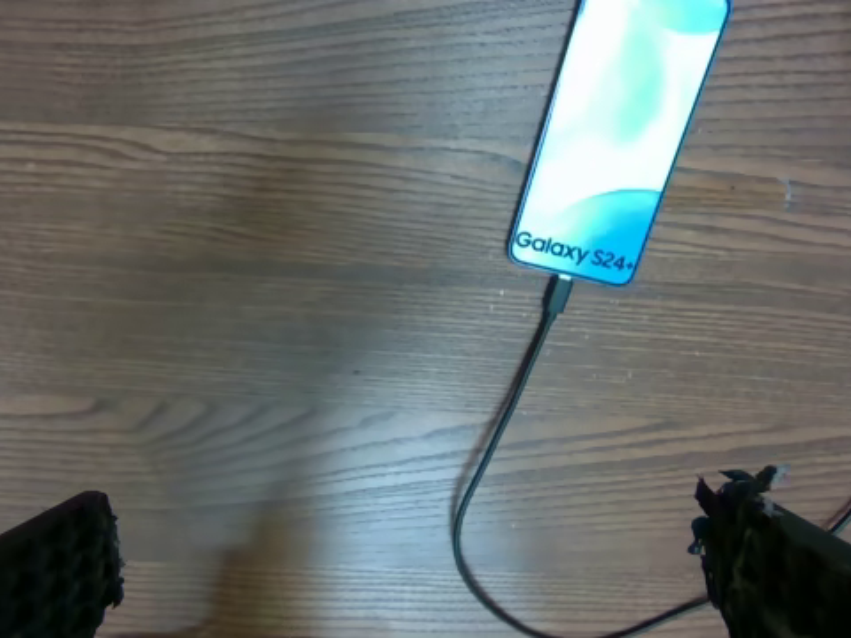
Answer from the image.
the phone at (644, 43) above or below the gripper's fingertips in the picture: above
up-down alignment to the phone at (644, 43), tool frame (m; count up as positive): +0.07
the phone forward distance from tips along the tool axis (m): 0.26
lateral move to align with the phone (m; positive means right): +0.13
